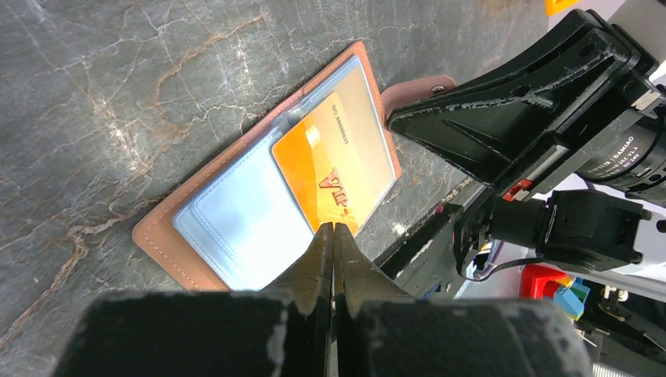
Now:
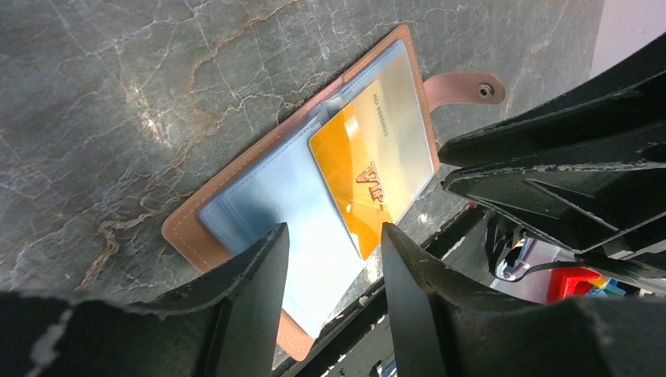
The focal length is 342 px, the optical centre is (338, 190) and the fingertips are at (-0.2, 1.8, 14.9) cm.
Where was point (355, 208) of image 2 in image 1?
[319, 212]
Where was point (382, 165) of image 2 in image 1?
[344, 171]
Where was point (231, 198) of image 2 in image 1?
[200, 203]
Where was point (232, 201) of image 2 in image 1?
[201, 206]
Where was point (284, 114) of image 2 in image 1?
[248, 124]
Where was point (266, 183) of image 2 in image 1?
[233, 189]
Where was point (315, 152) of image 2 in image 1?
[278, 159]
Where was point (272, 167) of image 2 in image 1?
[238, 174]
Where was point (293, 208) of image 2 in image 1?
[259, 213]
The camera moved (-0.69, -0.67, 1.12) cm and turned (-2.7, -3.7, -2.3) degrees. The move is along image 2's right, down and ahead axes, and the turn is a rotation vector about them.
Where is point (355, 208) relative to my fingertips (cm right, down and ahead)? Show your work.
Match in image 1: (319, 212)
Lens distortion: small
Corrected for the turn = (319, 212) rotated by (2.7, 3.7, 2.3) degrees = (341, 195)
Shift in x = 341 − 355 = -14 px
Pixels from centre = 341 − 338 = 3 px
Depth = (focal length × move right − pixels from centre × move ahead) / shift = (342 × (-0.69) − 3 × 1.12) / (-14) = (-235.98 − 3.36) / (-14) = -239.34 / (-14) = 17.1 cm
Right of the camera = (x − centre x) × depth / focal length = (355 − 338) × 17.1 / 342 = 0.9 cm
Down from the camera = (y − centre y) × depth / focal length = (208 − 190) × 17.1 / 342 = 0.9 cm
From the fingertips = (right, down, depth) − fingertips = (0.9, 0.9, 17.1) − (-0.2, 1.8, 14.9) = (1.1, -0.9, 2.2) cm
Between the fingers? no
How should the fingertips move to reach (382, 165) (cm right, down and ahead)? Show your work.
Match in image 1: (344, 171)
Lens distortion: small
Corrected for the turn = (344, 171) rotated by (2.7, 3.7, 2.3) degrees = (367, 155)
Shift in x = 367 − 382 = -15 px
Pixels from centre = 367 − 338 = 29 px
Depth = (focal length × move right − pixels from centre × move ahead) / shift = (342 × (-0.69) − 29 × 1.12) / (-15) = (-235.98 − 32.48) / (-15) = -268.46 / (-15) = 17.9 cm
Right of the camera = (x − centre x) × depth / focal length = (382 − 338) × 17.9 / 342 = 2.3 cm
Down from the camera = (y − centre y) × depth / focal length = (165 − 190) × 17.9 / 342 = -1.3 cm
From the fingertips = (right, down, depth) − fingertips = (2.3, -1.3, 17.9) − (-0.2, 1.8, 14.9) = (2.5, -3.1, 3.0) cm
Between the fingers? no
